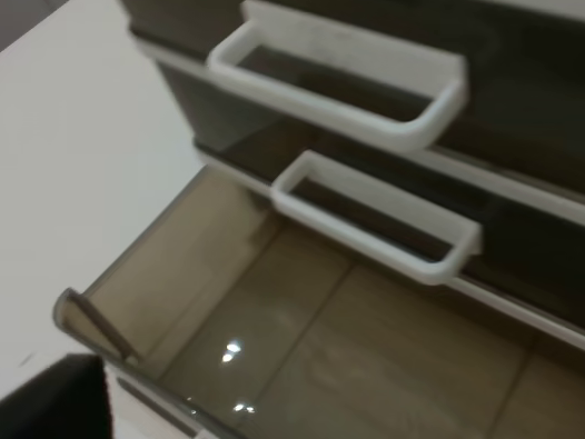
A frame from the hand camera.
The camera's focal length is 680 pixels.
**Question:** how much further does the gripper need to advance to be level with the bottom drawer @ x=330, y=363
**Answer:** 10.7in or so.

